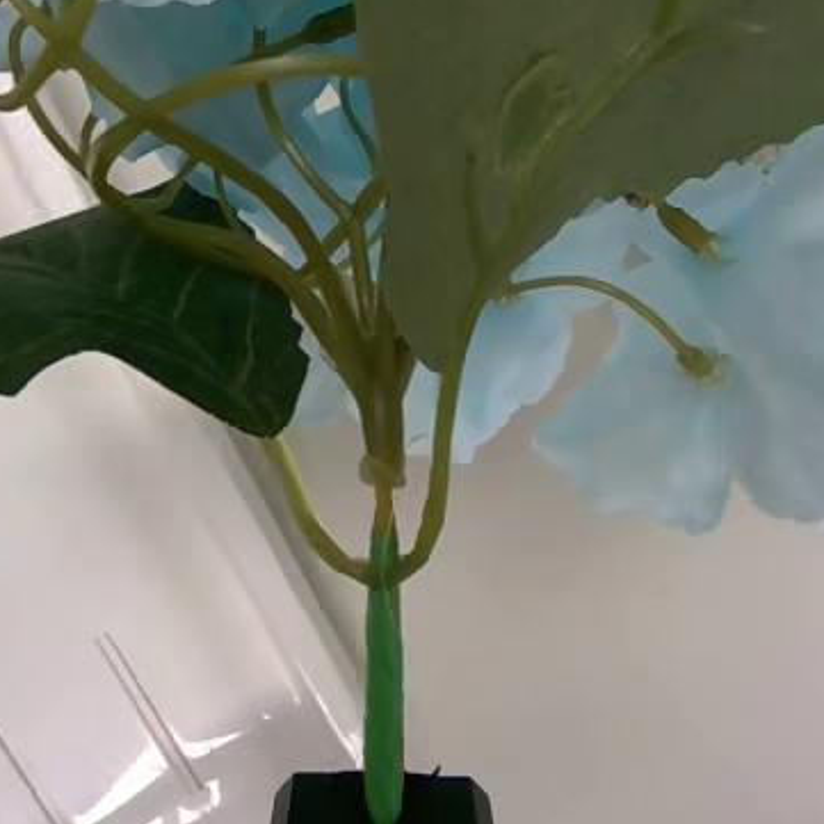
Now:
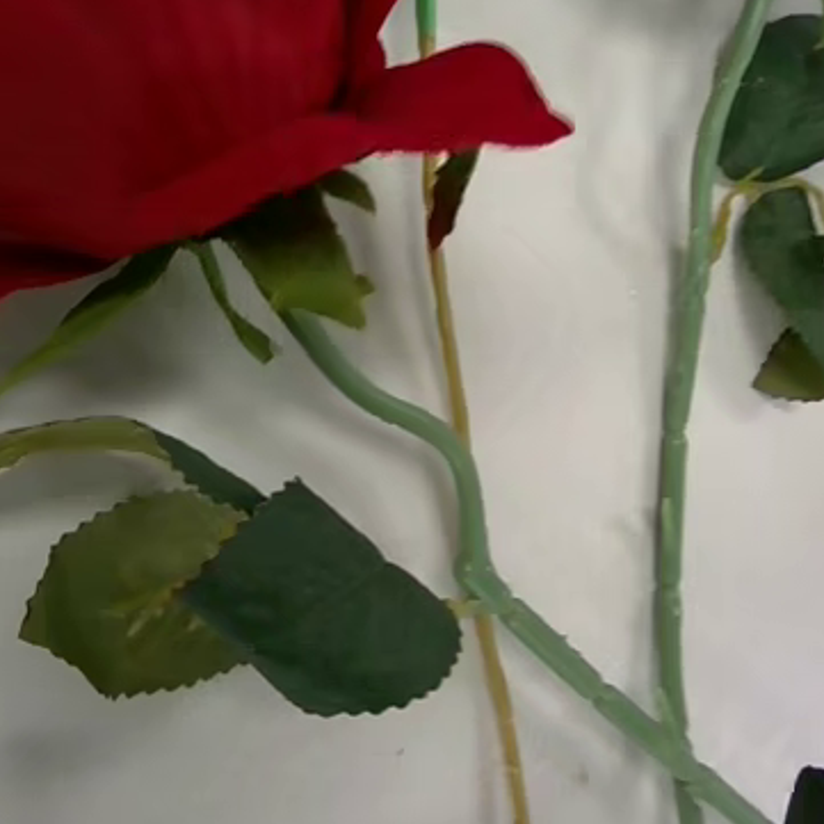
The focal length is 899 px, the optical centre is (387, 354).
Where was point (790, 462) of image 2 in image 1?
out of view
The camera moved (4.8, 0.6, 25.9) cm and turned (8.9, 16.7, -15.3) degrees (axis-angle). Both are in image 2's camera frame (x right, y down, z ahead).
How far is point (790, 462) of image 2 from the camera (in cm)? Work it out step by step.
Match in image 1: out of view, so can't triangulate
Depth by eye ≈ 22.0 cm
